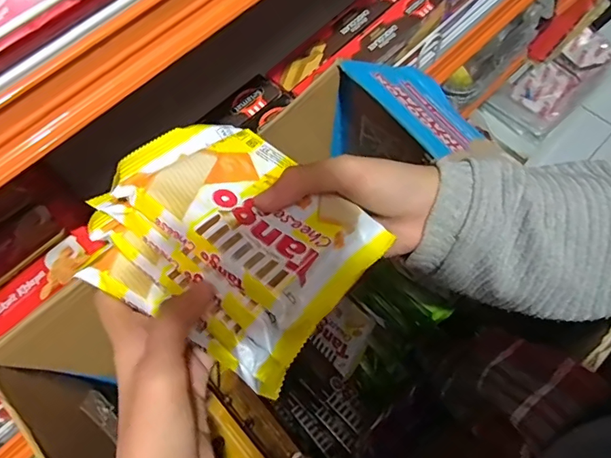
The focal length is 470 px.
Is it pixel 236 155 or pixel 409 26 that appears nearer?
pixel 236 155

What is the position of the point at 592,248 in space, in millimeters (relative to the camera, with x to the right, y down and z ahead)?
(173, 12, 287)

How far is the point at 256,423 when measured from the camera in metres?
0.509

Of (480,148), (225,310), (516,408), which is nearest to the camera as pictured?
(225,310)

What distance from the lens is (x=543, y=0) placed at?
2.556ft

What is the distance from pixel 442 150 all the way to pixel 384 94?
64 millimetres

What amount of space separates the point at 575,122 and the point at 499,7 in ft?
2.369

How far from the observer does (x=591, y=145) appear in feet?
4.143

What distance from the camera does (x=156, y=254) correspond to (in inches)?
10.11

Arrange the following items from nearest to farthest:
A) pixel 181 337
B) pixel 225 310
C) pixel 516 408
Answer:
pixel 181 337 < pixel 225 310 < pixel 516 408

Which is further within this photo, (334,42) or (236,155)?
(334,42)

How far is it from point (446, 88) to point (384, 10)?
0.731 ft

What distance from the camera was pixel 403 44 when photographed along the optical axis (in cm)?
53.1

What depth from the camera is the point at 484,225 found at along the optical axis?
27.8 cm

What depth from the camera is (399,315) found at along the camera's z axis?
51.9cm

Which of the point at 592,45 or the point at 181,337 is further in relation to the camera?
the point at 592,45

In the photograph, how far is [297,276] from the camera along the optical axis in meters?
0.236

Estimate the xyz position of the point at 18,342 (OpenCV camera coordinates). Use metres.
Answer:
(-0.199, 0.078, 0.327)

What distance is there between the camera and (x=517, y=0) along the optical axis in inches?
27.59

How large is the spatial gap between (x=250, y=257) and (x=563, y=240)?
191 mm

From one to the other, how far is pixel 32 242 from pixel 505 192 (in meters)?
0.372

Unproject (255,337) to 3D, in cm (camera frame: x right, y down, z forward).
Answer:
(-2.6, 5.5, 24.2)

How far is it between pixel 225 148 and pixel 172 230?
6.6cm
